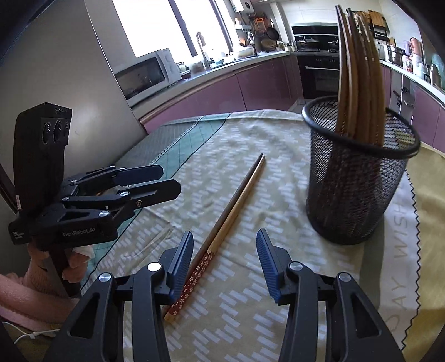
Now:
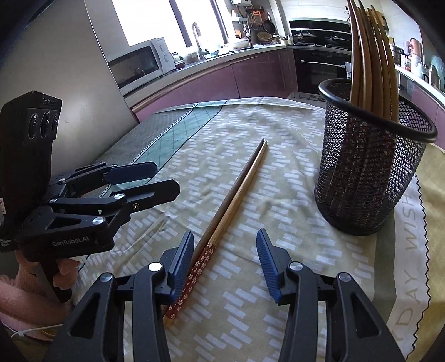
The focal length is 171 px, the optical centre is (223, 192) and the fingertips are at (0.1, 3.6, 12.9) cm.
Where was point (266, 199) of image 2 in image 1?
[261, 211]
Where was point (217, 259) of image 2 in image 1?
[215, 264]
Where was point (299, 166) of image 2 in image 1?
[294, 179]
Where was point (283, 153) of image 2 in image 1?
[279, 166]
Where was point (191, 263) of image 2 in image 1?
[192, 266]
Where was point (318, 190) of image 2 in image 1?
[308, 202]
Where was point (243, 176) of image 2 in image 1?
[241, 189]
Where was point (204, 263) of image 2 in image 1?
[203, 267]
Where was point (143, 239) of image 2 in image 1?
[151, 246]
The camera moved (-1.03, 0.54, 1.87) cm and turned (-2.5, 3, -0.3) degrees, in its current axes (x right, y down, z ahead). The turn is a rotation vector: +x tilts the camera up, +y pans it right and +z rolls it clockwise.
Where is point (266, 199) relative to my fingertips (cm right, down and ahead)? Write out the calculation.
Match in image 1: (261, 211)
Lens distortion: small
Without the rotation = (261, 211) rotated by (2.5, -3, 0.3) degrees = (251, 203)
Disparity in x = 251 - 266 = -15 px
Pixels from centre = 251 - 223 = 28 px
Depth = (focal length · move right - pixels from centre · move ahead) / disparity = (171 · (-1.03) - 28 · 1.87) / (-15) = (-176.13 - 52.36) / (-15) = -228.49 / (-15) = 15.2 cm
Right of the camera = (x - centre x) · depth / focal length = (266 - 223) · 15.2 / 171 = 3.8 cm
Down from the camera = (y - centre y) · depth / focal length = (199 - 192) · 15.2 / 171 = 0.6 cm
From the fingertips = (right, down, depth) - fingertips = (3.8, 0.6, 15.2) - (0.1, 3.6, 12.9) = (3.7, -3.0, 2.3) cm
If I closed now, would that point be between the fingertips? no
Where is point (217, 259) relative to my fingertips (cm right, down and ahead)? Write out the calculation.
Match in image 1: (215, 264)
Lens distortion: small
Without the rotation = (215, 264) rotated by (2.5, -3, 0.3) degrees = (206, 256)
Disparity in x = 206 - 217 = -11 px
Pixels from centre = 206 - 223 = -17 px
Depth = (focal length · move right - pixels from centre · move ahead) / disparity = (171 · (-1.03) - (-17) · 1.87) / (-11) = (-176.13 - (-31.79)) / (-11) = -144.34 / (-11) = 13.1 cm
Right of the camera ≈ -0.5 cm
Down from the camera ≈ 5.4 cm
From the fingertips = (right, down, depth) - fingertips = (-0.5, 5.4, 13.1) - (0.1, 3.6, 12.9) = (-0.6, 1.8, 0.2) cm
If I closed now, would that point be between the fingertips? maybe
